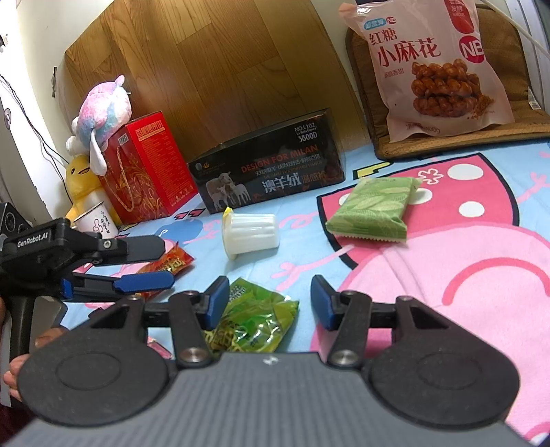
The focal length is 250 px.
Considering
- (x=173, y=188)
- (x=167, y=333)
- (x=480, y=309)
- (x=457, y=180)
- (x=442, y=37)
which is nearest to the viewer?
(x=480, y=309)

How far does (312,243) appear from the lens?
0.695ft

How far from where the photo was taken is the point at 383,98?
331 mm

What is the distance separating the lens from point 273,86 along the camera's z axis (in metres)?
0.41

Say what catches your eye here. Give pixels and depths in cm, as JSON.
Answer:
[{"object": "red gift box", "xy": [144, 169], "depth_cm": 42.9}, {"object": "big pink snack bag", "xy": [436, 69], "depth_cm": 24.3}, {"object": "black open box", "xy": [271, 172], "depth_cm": 31.7}, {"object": "woven cushion", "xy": [447, 141], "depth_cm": 25.4}, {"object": "cup", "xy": [94, 220], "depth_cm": 46.3}, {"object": "green wafer pack", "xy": [373, 210], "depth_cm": 17.6}]

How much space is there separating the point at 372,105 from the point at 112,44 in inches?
23.60

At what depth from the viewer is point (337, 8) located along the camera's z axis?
12.34 inches

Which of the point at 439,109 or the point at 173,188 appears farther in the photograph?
the point at 173,188

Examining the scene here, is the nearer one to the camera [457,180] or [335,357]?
[335,357]

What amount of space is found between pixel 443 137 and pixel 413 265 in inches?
9.47

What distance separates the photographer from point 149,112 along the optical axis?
19.99 inches

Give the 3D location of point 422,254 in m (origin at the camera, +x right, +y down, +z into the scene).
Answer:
(0.102, 0.023, 0.147)

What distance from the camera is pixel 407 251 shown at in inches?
6.16

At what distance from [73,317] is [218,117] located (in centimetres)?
43.6

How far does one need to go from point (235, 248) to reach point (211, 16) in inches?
16.87

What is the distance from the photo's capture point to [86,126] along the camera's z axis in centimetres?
39.8

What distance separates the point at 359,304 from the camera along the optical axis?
8.3cm

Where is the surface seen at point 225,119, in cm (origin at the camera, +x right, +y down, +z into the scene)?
(-8.6, -19.8, 47.5)
